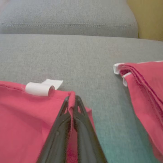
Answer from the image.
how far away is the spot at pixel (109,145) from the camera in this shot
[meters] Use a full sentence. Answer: The camera sees the spot at pixel (109,145) at a depth of 0.125 m.
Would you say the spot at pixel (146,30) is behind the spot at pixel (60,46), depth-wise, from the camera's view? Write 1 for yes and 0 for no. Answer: 1
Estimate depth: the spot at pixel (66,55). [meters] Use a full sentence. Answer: From where the picture was taken, the spot at pixel (66,55) is about 0.220 m away.
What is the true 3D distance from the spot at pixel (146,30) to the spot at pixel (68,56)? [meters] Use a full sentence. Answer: The straight-line distance between the spot at pixel (146,30) and the spot at pixel (68,56) is 0.371 m.
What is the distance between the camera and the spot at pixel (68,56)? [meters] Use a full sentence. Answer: Along the camera's viewing axis, the spot at pixel (68,56) is 0.217 m out.
